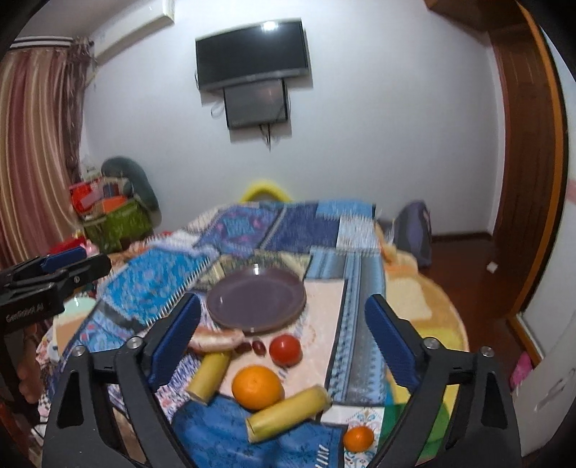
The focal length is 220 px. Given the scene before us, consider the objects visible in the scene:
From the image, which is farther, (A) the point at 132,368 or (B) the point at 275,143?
(B) the point at 275,143

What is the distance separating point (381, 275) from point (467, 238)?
185.5 centimetres

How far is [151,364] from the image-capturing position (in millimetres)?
62

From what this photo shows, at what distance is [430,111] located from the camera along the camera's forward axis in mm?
1120

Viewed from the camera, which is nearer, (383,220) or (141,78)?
(383,220)

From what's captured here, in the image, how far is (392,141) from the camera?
1272mm

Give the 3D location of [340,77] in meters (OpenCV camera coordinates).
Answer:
(0.375, -1.029, 1.122)

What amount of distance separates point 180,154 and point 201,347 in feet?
5.00

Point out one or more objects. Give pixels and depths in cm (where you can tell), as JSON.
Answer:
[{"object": "wooden door", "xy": [529, 180]}, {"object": "pale peeled fruit", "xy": [216, 338], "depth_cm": 28.9}, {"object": "green basket", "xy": [115, 223], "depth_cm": 125.3}, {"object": "red round fruit", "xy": [285, 350], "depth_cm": 28.6}, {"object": "empty purple plate", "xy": [256, 301], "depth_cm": 42.1}, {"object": "small orange", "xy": [358, 438]}]

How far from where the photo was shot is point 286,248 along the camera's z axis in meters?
0.62

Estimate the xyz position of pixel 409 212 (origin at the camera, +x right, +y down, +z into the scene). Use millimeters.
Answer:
(861, -174, 1323)

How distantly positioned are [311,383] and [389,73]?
167.0cm

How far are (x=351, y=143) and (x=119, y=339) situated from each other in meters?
1.51

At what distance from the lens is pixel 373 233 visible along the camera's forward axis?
0.60 meters

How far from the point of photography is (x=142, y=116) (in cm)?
129.9

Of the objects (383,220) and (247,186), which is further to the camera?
(247,186)

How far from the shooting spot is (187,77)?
1.17 meters

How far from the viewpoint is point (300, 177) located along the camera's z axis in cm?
145.9
